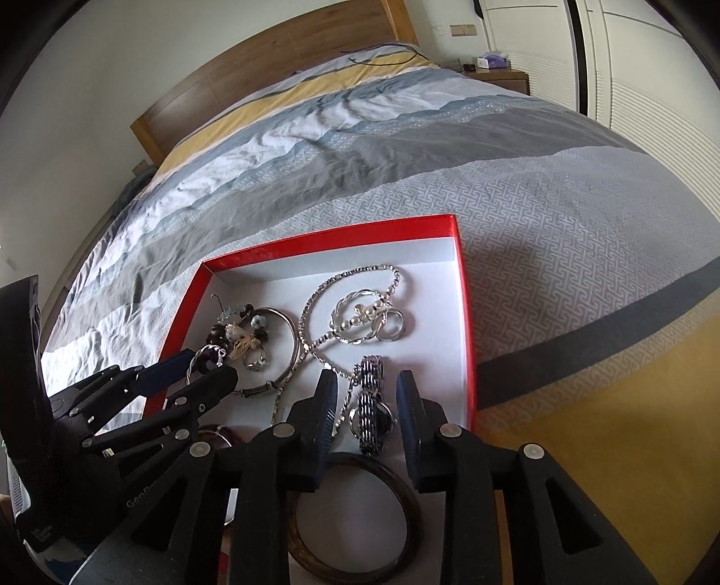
The segment joining the surface at <326, 344> and the red box at <333, 234> has a length of 68 millimeters.
The red box at <333, 234> sits 168 millimeters from the camera.
From where the picture was taken, the silver watch at <369, 423> is about 126 millimeters away.
